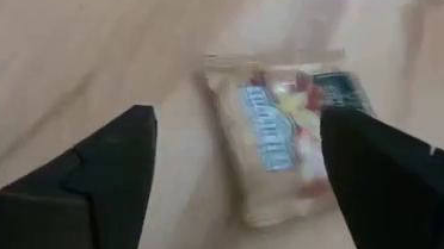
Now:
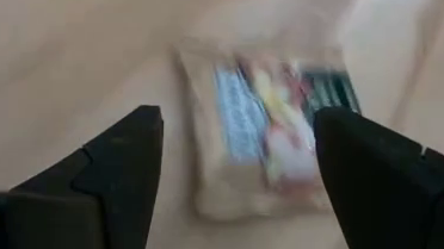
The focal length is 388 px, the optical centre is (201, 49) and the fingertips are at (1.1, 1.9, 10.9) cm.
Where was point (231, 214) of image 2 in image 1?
[274, 220]
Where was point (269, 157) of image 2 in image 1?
[300, 163]
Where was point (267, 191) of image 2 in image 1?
[303, 194]
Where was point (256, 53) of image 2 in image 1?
[270, 64]
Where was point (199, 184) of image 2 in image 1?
[242, 194]
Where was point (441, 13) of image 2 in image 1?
[422, 6]
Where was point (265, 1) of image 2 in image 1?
[269, 12]
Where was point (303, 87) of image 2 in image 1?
[317, 92]
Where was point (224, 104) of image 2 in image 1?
[252, 116]
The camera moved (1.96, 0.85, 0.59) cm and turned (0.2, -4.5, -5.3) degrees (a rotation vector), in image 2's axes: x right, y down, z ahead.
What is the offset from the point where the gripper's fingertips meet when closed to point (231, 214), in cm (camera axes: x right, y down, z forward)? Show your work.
Match in image 1: (274, 220)
Lens distortion: small
With the camera's turn undone = (274, 220) rotated by (-0.2, 4.5, 5.3) degrees = (290, 232)
Parallax in x = 290 − 231 = 59 px
Pixels from centre = 290 − 201 = 89 px
Depth = (focal length × move right − pixels from centre × move ahead) ÷ parallax = (388 × 1.96 − 89 × 0.59) ÷ 59 = (760.48 − 52.51) ÷ 59 = 707.97 ÷ 59 = 12.0 cm
Right of the camera = (x − centre x) × depth ÷ focal length = (231 − 201) × 12.0 ÷ 388 = 0.9 cm
Down from the camera = (y − centre y) × depth ÷ focal length = (214 − 49) × 12.0 ÷ 388 = 5.1 cm
Offset = (right, down, depth) − fingertips = (0.9, 5.1, 12.0) − (1.1, 1.9, 10.9) = (-0.2, 3.2, 1.1) cm
Between the fingers? no
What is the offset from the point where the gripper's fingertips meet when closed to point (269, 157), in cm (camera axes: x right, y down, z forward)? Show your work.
Match in image 1: (300, 163)
Lens distortion: small
With the camera's turn undone = (300, 163) rotated by (-0.2, 4.5, 5.3) degrees = (322, 177)
Parallax in x = 322 − 269 = 53 px
Pixels from centre = 322 − 201 = 121 px
Depth = (focal length × move right − pixels from centre × move ahead) ÷ parallax = (388 × 1.96 − 121 × 0.59) ÷ 53 = (760.48 − 71.39) ÷ 53 = 689.09 ÷ 53 = 13.0 cm
Right of the camera = (x − centre x) × depth ÷ focal length = (269 − 201) × 13.0 ÷ 388 = 2.3 cm
Down from the camera = (y − centre y) × depth ÷ focal length = (157 − 49) × 13.0 ÷ 388 = 3.6 cm
Offset = (right, down, depth) − fingertips = (2.3, 3.6, 13.0) − (1.1, 1.9, 10.9) = (1.2, 1.7, 2.1) cm
Between the fingers? no
